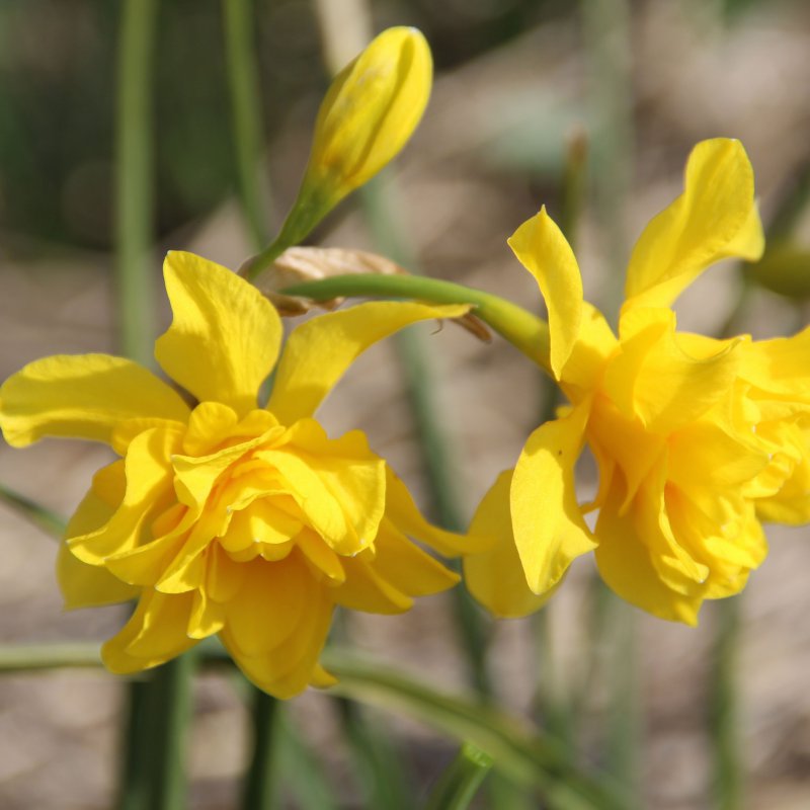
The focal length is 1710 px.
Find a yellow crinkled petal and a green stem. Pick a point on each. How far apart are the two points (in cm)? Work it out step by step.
Yellow crinkled petal: pixel (338, 349), depth ≈ 15.3 cm
Green stem: pixel (439, 294), depth ≈ 15.5 cm
Difference across the image ≈ 1.0 cm
Depth difference = 15.5 - 15.3 = 0.2 cm
Total distance = √(difference across the image² + depth difference²) = √(1.0² + 0.2²) = 1.0 cm
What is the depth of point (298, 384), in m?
0.154
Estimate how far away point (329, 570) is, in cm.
15.2
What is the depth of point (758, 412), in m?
0.160
